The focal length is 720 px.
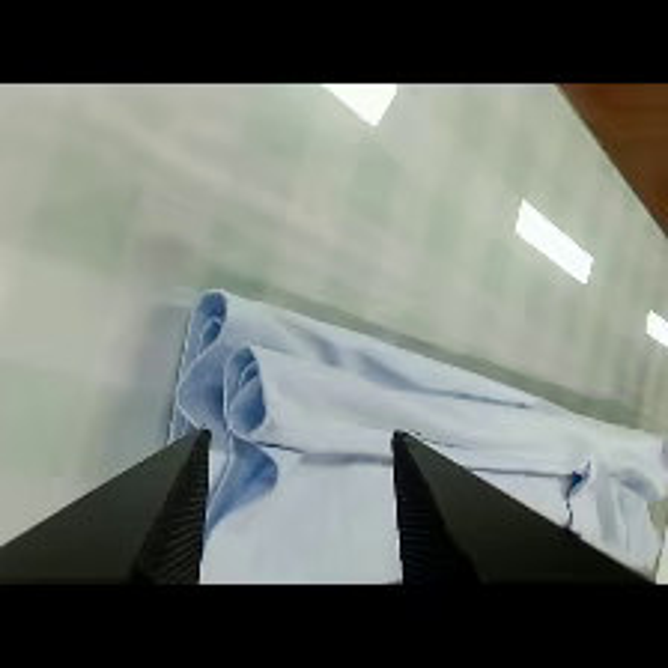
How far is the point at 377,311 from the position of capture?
401 millimetres

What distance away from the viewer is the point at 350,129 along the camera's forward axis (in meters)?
0.364

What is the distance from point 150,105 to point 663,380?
0.741 m

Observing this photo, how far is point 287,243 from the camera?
341 mm

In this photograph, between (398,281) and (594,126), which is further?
(594,126)

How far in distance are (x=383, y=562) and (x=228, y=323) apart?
0.684 feet

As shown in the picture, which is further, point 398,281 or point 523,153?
point 523,153

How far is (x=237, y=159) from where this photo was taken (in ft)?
1.022

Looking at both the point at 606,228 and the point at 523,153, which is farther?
the point at 606,228

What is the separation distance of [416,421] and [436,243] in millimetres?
110

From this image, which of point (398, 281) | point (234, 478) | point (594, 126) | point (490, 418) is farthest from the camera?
point (594, 126)

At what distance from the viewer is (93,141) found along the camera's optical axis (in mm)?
260

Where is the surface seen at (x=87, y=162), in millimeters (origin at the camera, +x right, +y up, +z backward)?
(-81, 67, -260)

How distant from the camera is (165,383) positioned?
0.298 metres

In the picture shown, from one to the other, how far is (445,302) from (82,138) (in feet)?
0.861

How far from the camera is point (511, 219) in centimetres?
50.3

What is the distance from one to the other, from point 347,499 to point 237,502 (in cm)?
8.7

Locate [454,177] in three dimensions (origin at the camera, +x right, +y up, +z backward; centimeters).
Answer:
(8.9, 10.4, -44.3)

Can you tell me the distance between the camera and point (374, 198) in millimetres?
385

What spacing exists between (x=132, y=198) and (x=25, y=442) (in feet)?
0.326

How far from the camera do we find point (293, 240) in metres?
0.344

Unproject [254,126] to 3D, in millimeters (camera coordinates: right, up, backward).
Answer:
(-25, 97, -317)

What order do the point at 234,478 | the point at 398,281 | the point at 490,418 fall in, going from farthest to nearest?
the point at 490,418 → the point at 398,281 → the point at 234,478
